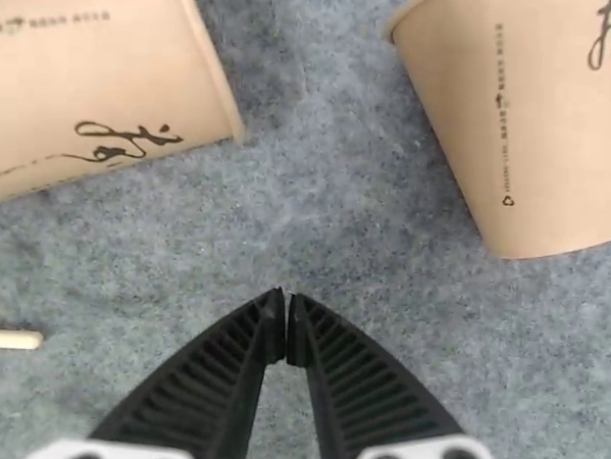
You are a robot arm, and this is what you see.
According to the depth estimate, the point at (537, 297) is 0.183 metres from the camera.
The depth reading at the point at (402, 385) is 0.094 metres.
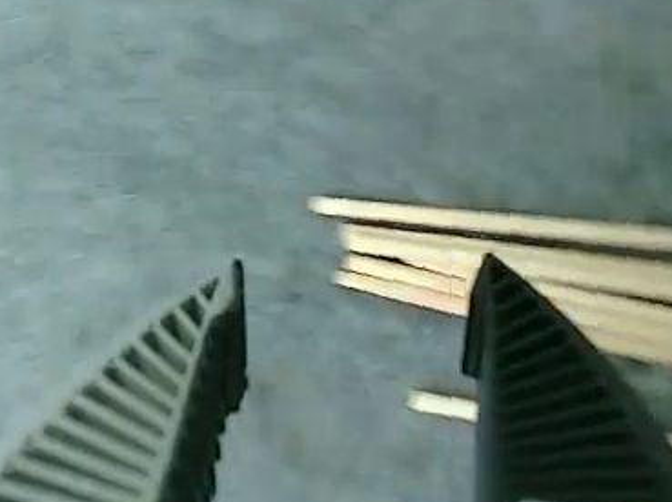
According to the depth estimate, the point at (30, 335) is 0.259 metres from the camera.
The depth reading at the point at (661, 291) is 0.237 metres.
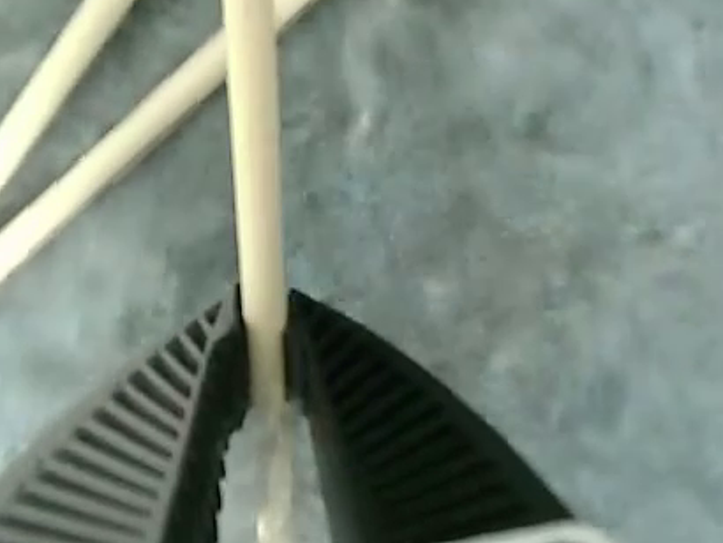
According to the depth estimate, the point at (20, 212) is 0.135 metres from the camera.
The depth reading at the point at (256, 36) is 0.098 metres.
